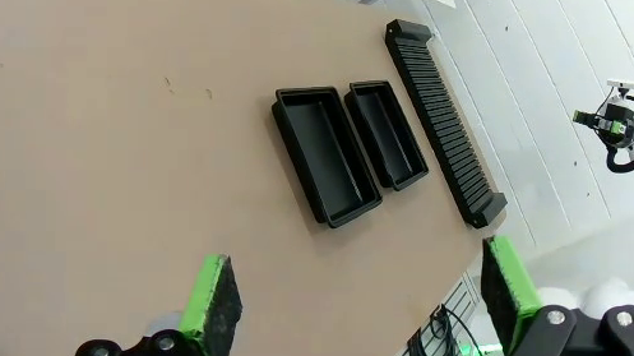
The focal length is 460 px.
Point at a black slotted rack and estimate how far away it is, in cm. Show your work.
Pixel: (479, 203)
Opposite edges: (399, 21), (490, 222)
Size in pixels = sqrt((490 - 399)**2 + (222 - 21)**2) = 221 px
Actual size ~ 46.9 cm
Distance = focal length * actual size / size in pixels = 460 * 46.9 / 221 = 97.6 cm
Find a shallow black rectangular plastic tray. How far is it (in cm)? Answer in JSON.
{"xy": [339, 188], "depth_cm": 63.8}
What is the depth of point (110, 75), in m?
0.409
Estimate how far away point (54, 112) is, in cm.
34.2
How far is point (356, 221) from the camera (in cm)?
64.1
